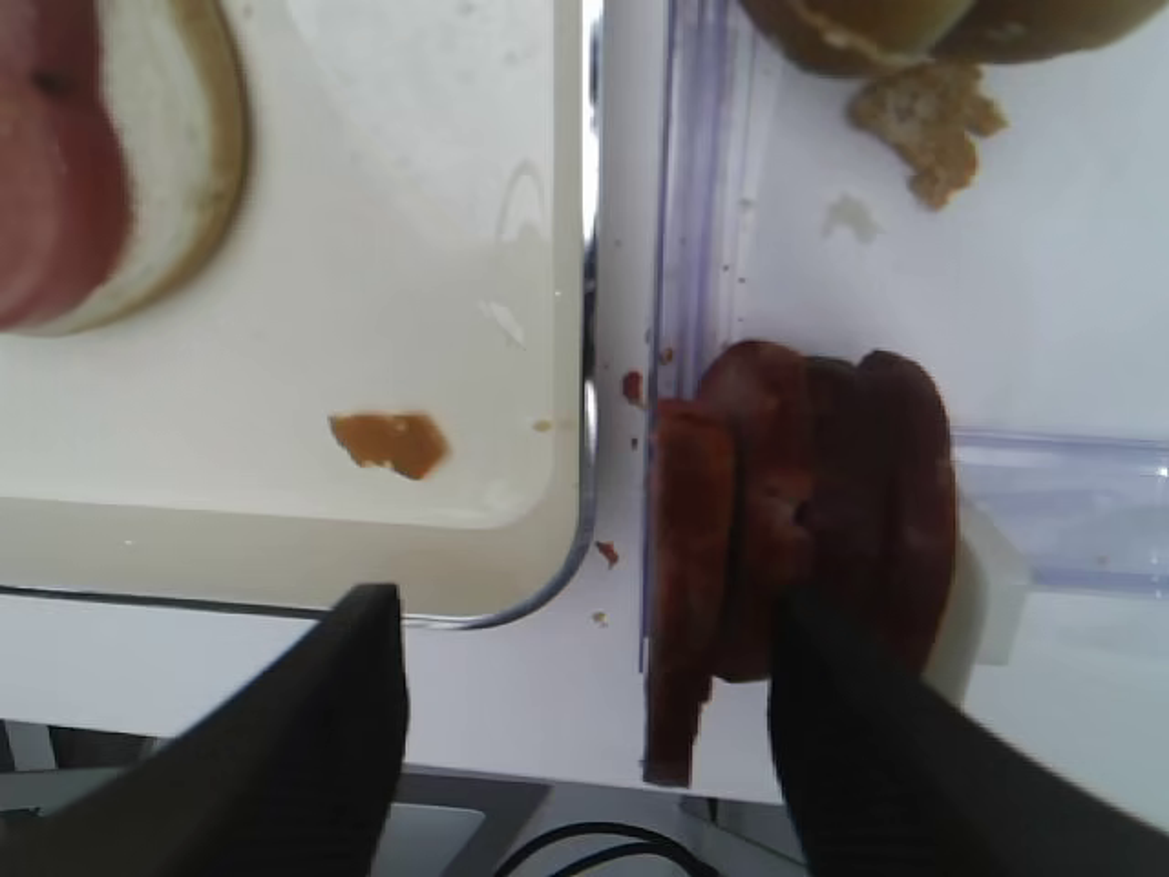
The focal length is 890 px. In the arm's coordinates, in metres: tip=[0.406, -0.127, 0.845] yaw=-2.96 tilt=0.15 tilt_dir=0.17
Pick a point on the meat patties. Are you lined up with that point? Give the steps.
Meat patties: at (799, 536)
Where the gripper would land: (642, 428)
Error right in the picture ≈ 0.028 m
Error up in the picture ≈ 0.007 m, after correcting for the viewing angle (in raw pixels, the point is below the landing spot)
Picture right, in the arm's axes = (cos(yaw), sin(yaw)) = (cos(-2.96), sin(-2.96)) = (-0.984, -0.181)
Picture up, in the arm's axes = (-sin(yaw), cos(yaw)) = (0.181, -0.984)
Move = error right × picture right + error up × picture up = 0.028 × (-0.984, -0.181) + 0.007 × (0.181, -0.984) = (-0.026, -0.012) m
New position = tip + move = (0.406, -0.127) + (-0.026, -0.012) = (0.380, -0.139) m
Length of the move = √((-0.026)² + (-0.012)²) = 0.029 m
Lined up (within 0.02 m)? 0.029 ≥ 0.02, so no
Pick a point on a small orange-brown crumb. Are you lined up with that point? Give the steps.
Small orange-brown crumb: at (388, 441)
Where the gripper would land: (642, 428)
Error right in the picture ≈ -0.057 m
Error up in the picture ≈ -0.006 m
Picture right, in the arm's axes = (cos(yaw), sin(yaw)) = (cos(-2.96), sin(-2.96)) = (-0.984, -0.181)
Picture up, in the arm's axes = (-sin(yaw), cos(yaw)) = (0.181, -0.984)
Move = error right × picture right + error up × picture up = -0.057 × (-0.984, -0.181) + (-0.006) × (0.181, -0.984) = (0.055, 0.016) m
New position = tip + move = (0.406, -0.127) + (0.055, 0.016) = (0.461, -0.111) m
Length of the move = √(0.055² + 0.016²) = 0.057 m
Lined up (within 0.02 m)? 0.057 ≥ 0.02, so no
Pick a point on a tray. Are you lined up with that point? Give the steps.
Tray: at (368, 530)
Where the gripper would land: (642, 428)
Error right in the picture ≈ -0.062 m
Error up in the picture ≈ -0.028 m
Picture right, in the arm's axes = (cos(yaw), sin(yaw)) = (cos(-2.96), sin(-2.96)) = (-0.984, -0.181)
Picture up, in the arm's axes = (-sin(yaw), cos(yaw)) = (0.181, -0.984)
Move = error right × picture right + error up × picture up = -0.062 × (-0.984, -0.181) + (-0.028) × (0.181, -0.984) = (0.056, 0.039) m
New position = tip + move = (0.406, -0.127) + (0.056, 0.039) = (0.462, -0.088) m
Length of the move = √(0.056² + 0.039²) = 0.068 m
Lined up (within 0.02 m)? 0.068 ≥ 0.02, so no
